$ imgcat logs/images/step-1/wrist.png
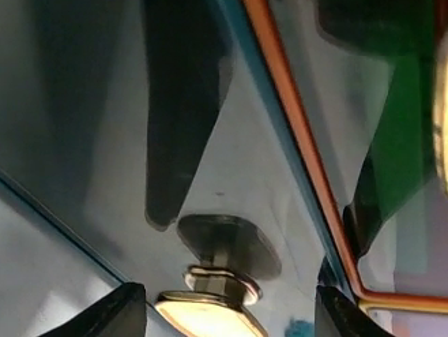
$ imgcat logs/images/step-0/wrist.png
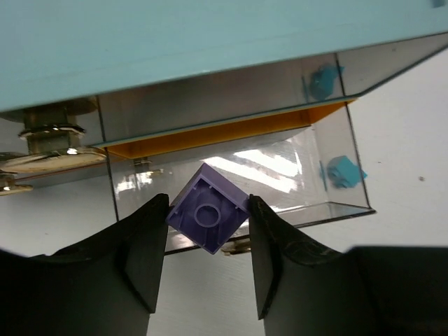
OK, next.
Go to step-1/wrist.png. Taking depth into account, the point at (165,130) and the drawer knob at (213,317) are 0.07 m apart.
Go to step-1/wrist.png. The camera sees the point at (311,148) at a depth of 0.09 m.
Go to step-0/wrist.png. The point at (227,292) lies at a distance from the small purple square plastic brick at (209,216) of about 0.21 m.
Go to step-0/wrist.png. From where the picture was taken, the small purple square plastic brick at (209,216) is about 0.14 m away.
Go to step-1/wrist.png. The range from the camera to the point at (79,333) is 0.10 m.
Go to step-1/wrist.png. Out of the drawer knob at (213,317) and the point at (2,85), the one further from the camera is the drawer knob at (213,317).
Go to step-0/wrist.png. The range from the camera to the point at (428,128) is 0.33 m.
